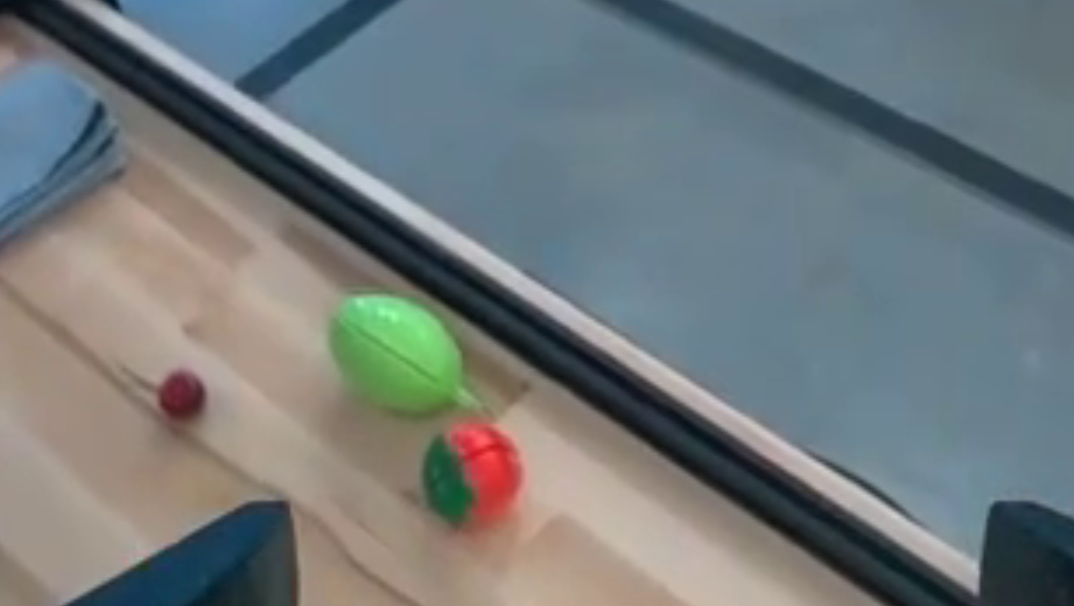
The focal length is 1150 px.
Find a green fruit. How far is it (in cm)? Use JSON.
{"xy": [397, 348], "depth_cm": 53.2}
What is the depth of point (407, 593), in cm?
50.5
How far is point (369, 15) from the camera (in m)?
2.049
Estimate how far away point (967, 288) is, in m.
1.677
